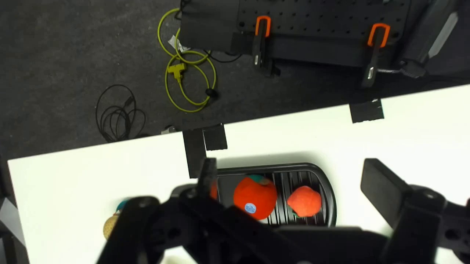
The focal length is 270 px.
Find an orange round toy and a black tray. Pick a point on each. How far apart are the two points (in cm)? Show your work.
Orange round toy: at (255, 194), depth ~ 47.3 cm
Black tray: at (291, 176), depth ~ 50.5 cm
Difference across the image ~ 7.5 cm
Depth difference = 50.5 - 47.3 = 3.2 cm
Distance = sqrt(difference across the image**2 + depth difference**2) = sqrt(7.5**2 + 3.2**2) = 8.2 cm
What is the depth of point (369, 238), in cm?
9.1
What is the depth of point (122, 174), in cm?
67.5
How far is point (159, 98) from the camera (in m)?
1.623
